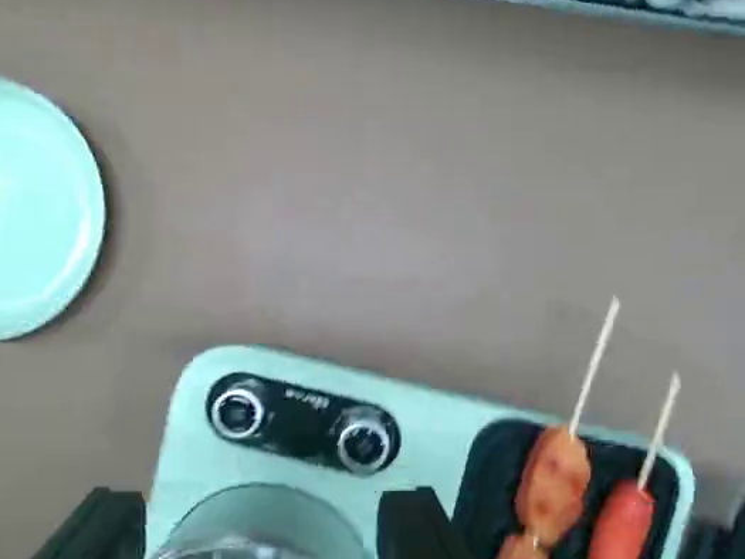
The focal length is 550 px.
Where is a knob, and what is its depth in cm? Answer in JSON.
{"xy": [236, 412], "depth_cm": 36.6}
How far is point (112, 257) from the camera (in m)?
0.433
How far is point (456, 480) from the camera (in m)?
0.369
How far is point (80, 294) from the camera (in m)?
0.437
